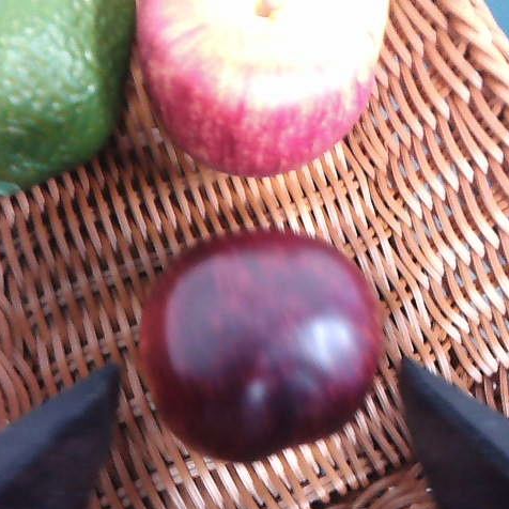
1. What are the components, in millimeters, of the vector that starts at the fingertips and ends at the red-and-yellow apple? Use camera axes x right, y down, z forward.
-3, -71, -5
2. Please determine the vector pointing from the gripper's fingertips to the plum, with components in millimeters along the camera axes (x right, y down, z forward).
-1, -12, -21
